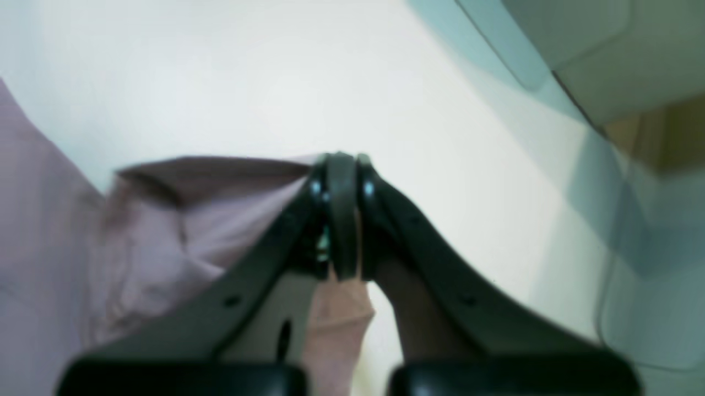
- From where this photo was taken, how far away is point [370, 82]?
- 26.8 centimeters, roughly.
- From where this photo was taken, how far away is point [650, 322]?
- 33.9 centimeters, roughly.
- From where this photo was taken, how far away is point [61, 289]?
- 15.9 centimeters, roughly.
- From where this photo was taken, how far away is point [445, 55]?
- 30.9 centimeters, roughly.
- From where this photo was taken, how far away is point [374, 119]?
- 26.5 centimeters, roughly.
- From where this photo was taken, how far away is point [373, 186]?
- 9.7 centimeters, roughly.
